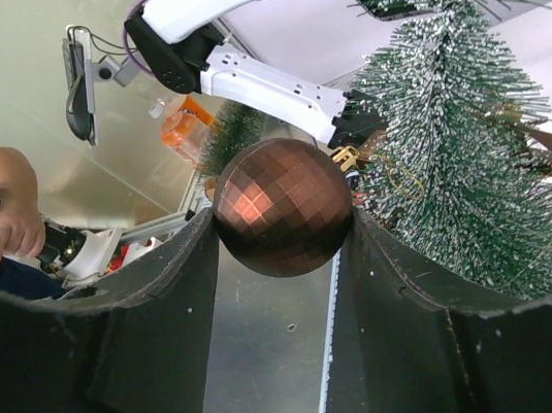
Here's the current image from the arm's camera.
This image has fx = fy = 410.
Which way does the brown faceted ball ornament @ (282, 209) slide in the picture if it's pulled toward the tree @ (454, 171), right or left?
Right.
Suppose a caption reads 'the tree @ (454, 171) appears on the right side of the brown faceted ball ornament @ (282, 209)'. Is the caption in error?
No.
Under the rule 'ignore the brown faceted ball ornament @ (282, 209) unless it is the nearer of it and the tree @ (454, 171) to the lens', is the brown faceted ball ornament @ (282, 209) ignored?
No.
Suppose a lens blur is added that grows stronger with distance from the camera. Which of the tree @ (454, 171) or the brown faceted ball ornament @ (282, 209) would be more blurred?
The tree.
